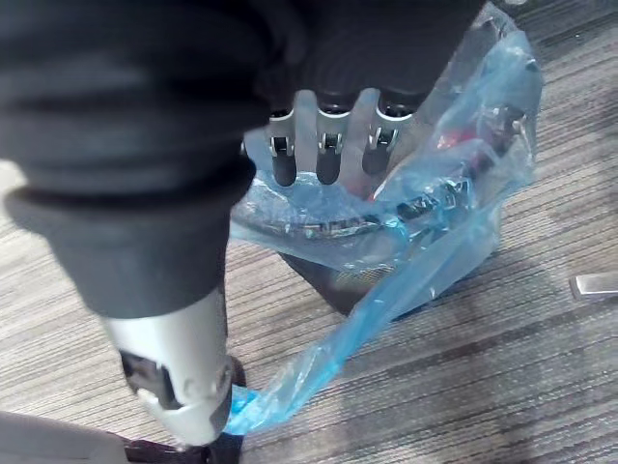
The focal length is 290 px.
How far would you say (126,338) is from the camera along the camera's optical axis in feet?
0.221

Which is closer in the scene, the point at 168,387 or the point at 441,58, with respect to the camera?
the point at 441,58

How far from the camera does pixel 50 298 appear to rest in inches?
24.63

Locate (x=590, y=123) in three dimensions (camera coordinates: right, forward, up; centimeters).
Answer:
(39.0, 38.8, 15.9)

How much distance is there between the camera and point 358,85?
0.208 feet

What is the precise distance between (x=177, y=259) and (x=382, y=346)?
35.5 centimetres

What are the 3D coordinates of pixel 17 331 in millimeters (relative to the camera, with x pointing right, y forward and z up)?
(-613, 613, -194)

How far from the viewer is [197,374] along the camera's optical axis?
84mm

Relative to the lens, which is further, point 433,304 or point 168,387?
point 433,304

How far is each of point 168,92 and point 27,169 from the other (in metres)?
0.028

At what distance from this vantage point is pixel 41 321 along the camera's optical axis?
606 millimetres

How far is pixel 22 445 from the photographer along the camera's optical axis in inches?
5.86

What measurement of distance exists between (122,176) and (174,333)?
0.144ft

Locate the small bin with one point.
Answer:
(333,284)

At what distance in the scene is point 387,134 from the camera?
14.0 centimetres

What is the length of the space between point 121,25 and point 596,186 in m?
0.505

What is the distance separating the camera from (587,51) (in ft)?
1.408

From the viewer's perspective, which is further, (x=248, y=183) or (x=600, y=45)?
(x=600, y=45)
